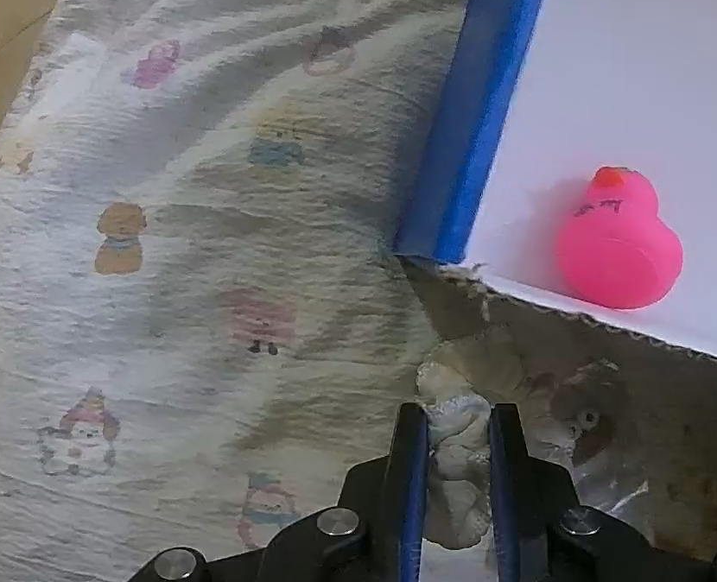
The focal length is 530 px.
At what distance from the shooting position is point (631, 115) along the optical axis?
18.8 centimetres

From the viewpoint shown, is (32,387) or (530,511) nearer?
(530,511)

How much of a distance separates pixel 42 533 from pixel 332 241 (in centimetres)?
15.0

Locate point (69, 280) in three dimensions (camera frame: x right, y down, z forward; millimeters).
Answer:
(-106, -3, 174)

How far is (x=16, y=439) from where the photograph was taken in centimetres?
15.8

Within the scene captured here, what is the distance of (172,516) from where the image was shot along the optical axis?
0.530 ft

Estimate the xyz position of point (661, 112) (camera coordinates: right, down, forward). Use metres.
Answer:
(0.124, -0.076, 0.187)

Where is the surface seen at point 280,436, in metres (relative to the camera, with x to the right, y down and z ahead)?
(-0.027, 0.048, 0.174)

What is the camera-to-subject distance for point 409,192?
18.6cm

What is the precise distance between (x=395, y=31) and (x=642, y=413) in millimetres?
183

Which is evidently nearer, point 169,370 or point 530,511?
point 530,511

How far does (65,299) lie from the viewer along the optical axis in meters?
0.172

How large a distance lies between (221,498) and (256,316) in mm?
63

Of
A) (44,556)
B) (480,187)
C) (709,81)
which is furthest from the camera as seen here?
(709,81)

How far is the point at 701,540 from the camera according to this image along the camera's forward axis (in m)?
0.168

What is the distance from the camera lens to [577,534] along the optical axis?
70 millimetres

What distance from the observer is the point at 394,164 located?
189 millimetres

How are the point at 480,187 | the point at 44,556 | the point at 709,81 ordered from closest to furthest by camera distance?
the point at 480,187, the point at 44,556, the point at 709,81

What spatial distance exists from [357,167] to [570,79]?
0.093 meters

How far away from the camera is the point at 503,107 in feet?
0.256

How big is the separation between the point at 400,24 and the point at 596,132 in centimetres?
9.3

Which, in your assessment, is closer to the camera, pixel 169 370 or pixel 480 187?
pixel 480 187

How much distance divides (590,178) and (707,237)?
6.1 cm
